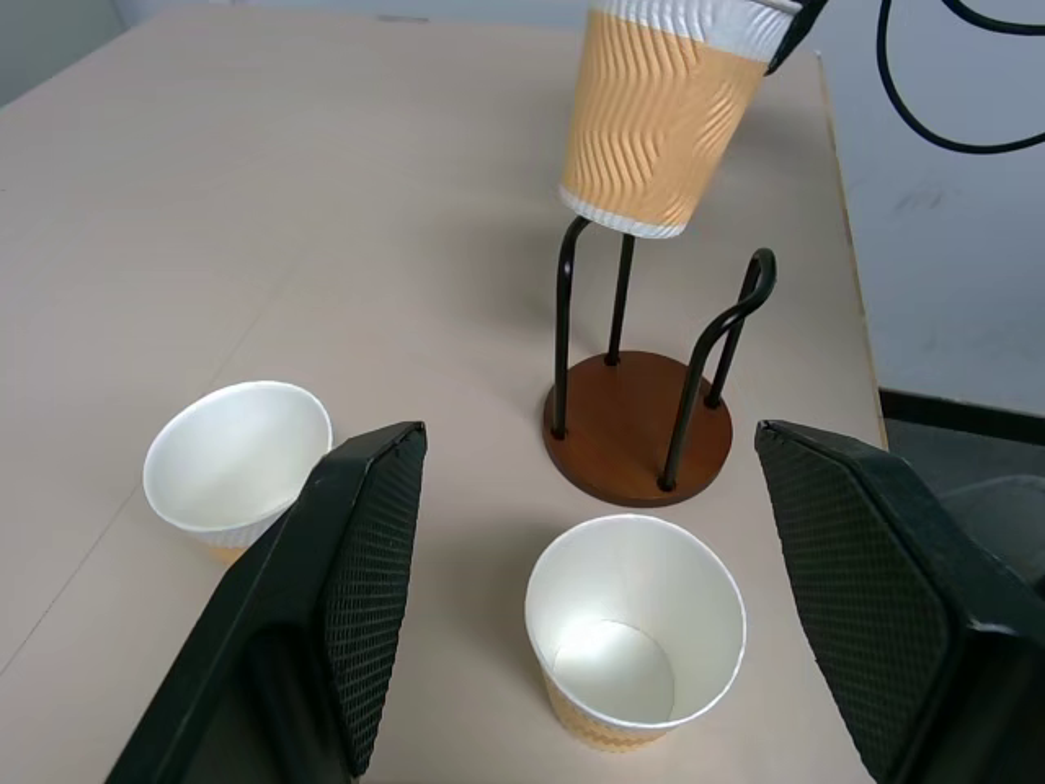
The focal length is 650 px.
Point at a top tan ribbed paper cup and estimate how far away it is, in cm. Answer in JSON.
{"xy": [673, 69], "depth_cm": 22.0}
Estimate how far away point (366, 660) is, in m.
0.07
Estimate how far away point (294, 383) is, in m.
0.39
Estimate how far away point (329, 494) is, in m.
0.07
